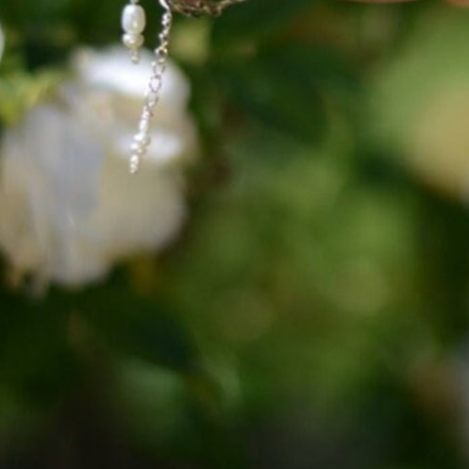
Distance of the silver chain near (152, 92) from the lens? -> approximately 50.5 centimetres
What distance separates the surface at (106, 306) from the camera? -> approximately 57.4 centimetres
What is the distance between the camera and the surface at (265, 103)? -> approximately 59.2 centimetres
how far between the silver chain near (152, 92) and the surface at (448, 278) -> approximately 30.0 centimetres
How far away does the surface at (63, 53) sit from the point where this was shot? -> approximately 55.4 centimetres
